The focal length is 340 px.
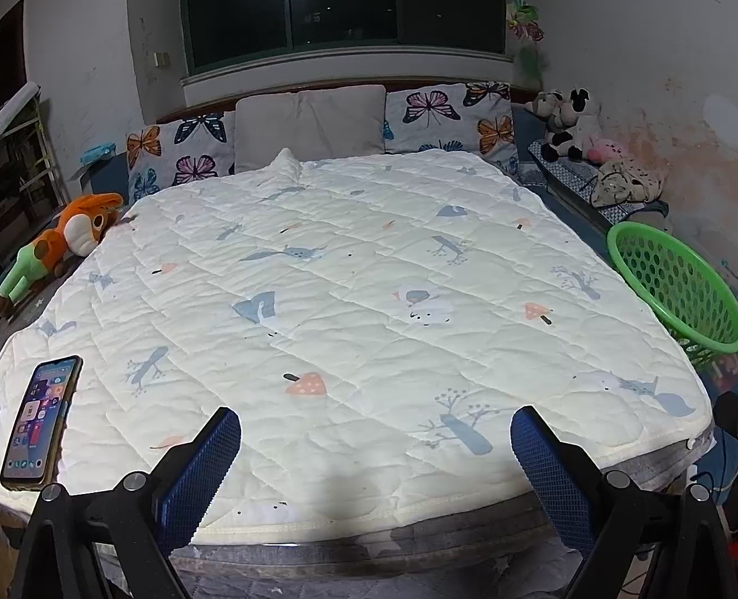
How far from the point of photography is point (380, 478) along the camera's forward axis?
18.5cm

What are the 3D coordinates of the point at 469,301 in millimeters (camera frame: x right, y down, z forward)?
(92, 1, 303)

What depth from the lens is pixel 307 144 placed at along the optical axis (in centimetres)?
115.5

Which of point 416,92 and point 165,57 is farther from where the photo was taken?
point 165,57

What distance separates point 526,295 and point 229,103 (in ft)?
4.87

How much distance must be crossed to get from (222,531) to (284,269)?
0.27 meters

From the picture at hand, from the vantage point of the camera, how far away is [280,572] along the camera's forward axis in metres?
0.15

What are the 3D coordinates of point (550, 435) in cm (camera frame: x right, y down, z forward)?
(5.4, 4.0, 8.5)

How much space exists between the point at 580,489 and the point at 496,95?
1.47 metres

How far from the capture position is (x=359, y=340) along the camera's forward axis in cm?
27.4

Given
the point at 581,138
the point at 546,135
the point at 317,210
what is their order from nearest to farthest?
the point at 317,210, the point at 581,138, the point at 546,135

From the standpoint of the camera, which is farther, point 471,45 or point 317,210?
point 471,45

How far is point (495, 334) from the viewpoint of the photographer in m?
0.27

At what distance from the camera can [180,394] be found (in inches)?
9.34

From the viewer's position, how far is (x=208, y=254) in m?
0.41

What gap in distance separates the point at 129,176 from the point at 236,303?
1.34m

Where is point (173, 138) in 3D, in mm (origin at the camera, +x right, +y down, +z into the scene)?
(-765, -641, 1069)

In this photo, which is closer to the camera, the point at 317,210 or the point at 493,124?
the point at 317,210

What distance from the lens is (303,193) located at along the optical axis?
52.4 cm

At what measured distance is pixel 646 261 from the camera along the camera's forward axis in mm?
437

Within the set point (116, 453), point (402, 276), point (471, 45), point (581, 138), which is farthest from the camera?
point (471, 45)

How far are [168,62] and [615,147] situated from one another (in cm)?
227.0

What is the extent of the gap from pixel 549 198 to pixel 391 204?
112.4cm
